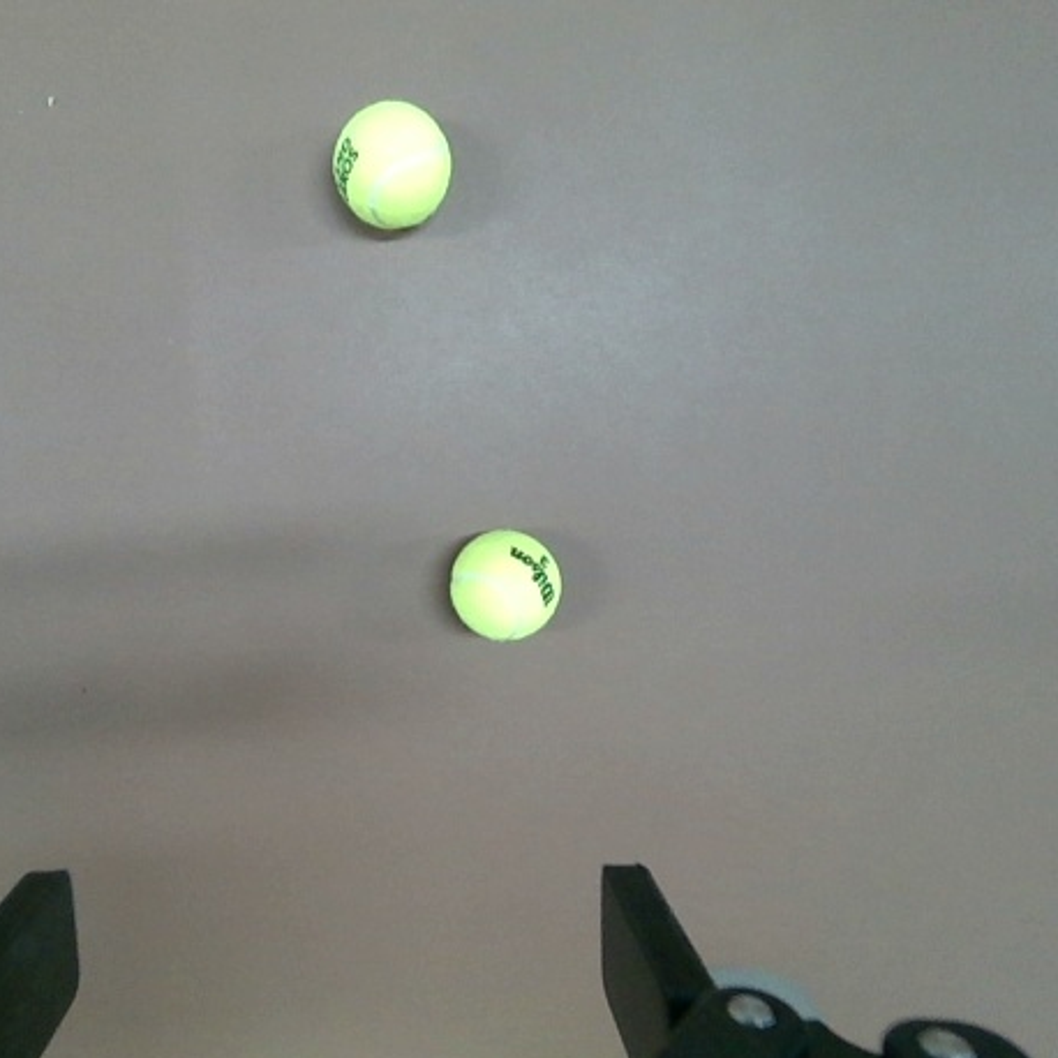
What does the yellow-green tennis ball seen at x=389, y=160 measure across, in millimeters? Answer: 66 mm
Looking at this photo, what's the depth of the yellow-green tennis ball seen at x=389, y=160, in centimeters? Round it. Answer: 49 cm
